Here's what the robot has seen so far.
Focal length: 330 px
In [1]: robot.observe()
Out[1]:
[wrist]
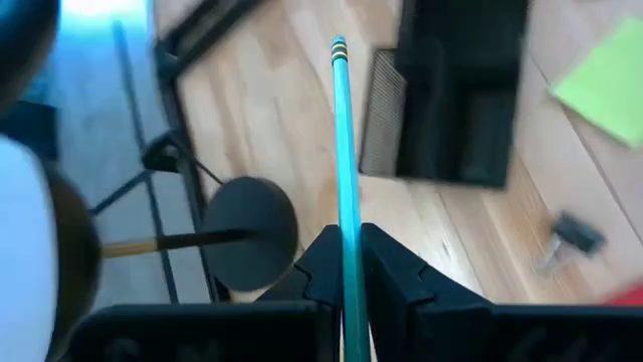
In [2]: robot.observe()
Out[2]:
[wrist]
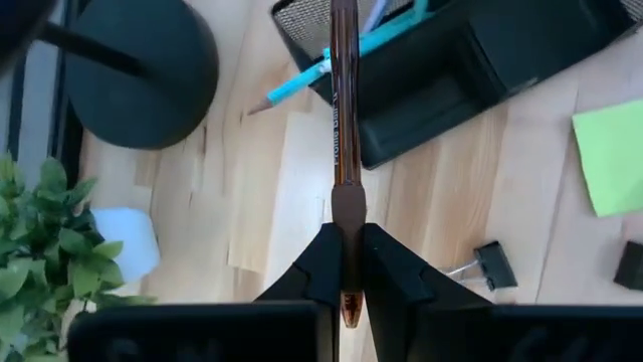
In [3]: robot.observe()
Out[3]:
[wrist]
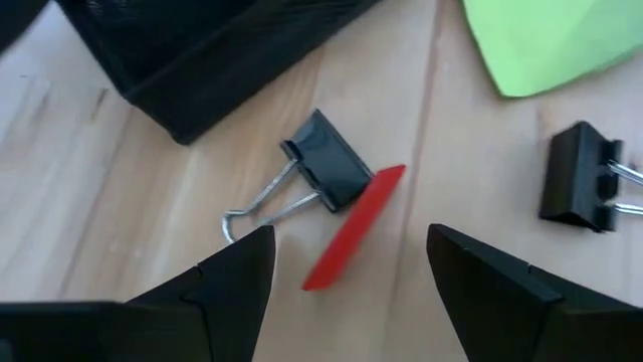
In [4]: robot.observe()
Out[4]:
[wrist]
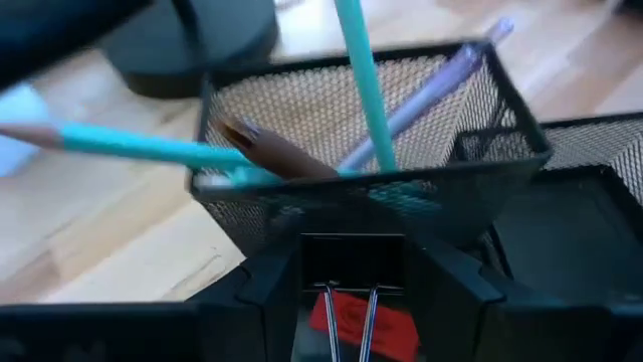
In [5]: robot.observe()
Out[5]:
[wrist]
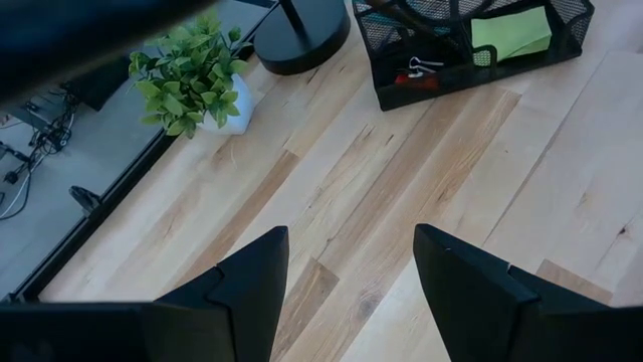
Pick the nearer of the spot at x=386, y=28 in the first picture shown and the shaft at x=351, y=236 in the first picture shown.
the shaft at x=351, y=236 in the first picture shown
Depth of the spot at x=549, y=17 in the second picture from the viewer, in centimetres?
23.3 centimeters
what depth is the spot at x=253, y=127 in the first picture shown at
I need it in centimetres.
45.6 centimeters
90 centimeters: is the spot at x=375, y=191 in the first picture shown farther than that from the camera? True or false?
false
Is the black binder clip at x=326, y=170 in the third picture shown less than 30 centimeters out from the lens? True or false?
true
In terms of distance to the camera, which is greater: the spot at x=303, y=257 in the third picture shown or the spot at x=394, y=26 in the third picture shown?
the spot at x=394, y=26 in the third picture shown
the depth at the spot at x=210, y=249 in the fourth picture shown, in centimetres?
19.0 centimeters
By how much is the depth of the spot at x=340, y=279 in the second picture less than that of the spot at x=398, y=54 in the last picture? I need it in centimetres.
31.5 centimeters
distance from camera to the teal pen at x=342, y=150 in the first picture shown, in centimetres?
11.4 centimeters
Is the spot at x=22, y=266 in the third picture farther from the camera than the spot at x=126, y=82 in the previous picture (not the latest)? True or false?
false
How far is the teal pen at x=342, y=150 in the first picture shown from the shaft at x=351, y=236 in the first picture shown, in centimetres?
3.3 centimeters
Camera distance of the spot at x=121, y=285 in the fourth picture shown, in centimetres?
18.2 centimeters
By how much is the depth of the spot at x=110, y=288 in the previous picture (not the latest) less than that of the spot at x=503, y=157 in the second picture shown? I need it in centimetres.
6.7 centimeters
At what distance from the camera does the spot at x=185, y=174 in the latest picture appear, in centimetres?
47.1 centimeters
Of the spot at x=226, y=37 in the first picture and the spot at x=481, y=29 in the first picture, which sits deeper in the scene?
the spot at x=226, y=37 in the first picture
